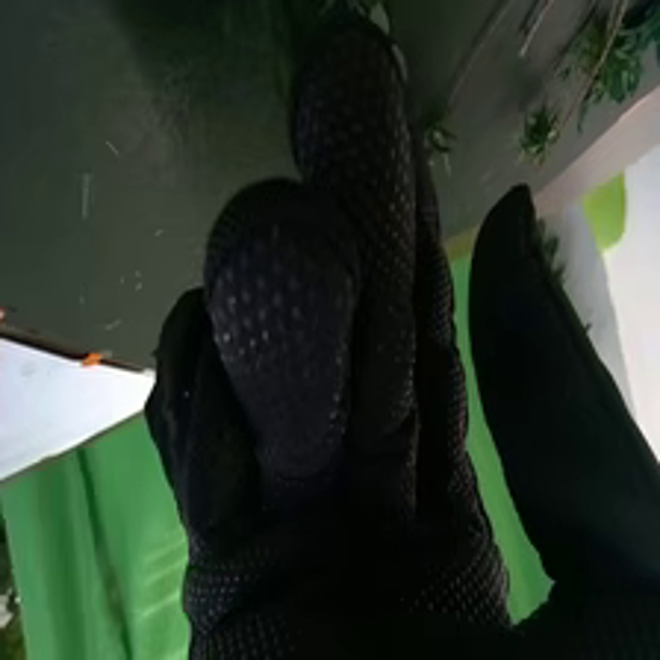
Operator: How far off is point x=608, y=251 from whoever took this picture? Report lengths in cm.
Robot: 237.6
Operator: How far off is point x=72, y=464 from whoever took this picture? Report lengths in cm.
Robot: 120.6
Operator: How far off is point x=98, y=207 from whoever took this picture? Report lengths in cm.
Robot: 11.4
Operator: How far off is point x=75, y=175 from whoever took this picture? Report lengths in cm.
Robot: 10.1
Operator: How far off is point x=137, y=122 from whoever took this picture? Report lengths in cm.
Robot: 9.6
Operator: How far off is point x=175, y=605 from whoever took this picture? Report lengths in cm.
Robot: 121.6
